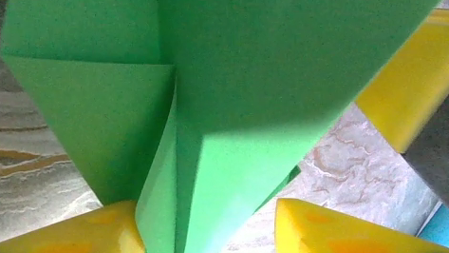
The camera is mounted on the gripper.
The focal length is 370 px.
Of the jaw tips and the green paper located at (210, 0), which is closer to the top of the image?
The green paper located at (210, 0)
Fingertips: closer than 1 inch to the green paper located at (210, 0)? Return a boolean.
False
